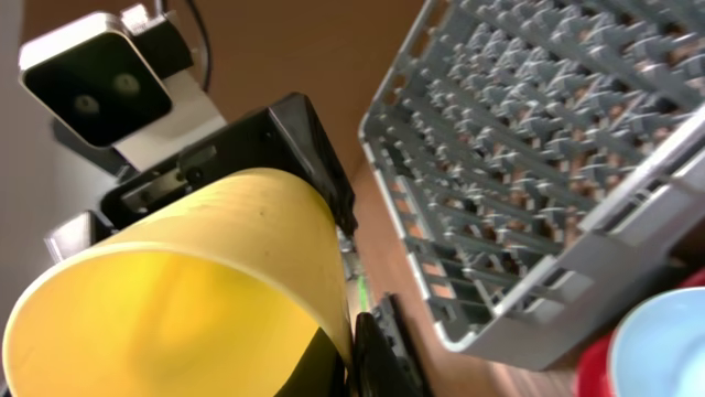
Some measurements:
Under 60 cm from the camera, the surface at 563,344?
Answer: Yes.
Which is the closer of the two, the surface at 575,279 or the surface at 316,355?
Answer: The surface at 316,355.
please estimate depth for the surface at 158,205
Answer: ~18.3 cm.
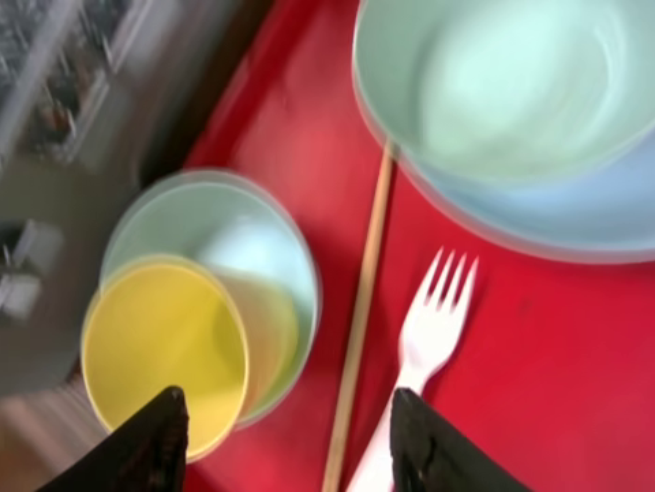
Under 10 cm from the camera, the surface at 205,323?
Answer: No.
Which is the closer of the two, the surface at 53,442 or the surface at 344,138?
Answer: The surface at 344,138.
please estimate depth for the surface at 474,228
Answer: ~21.4 cm.
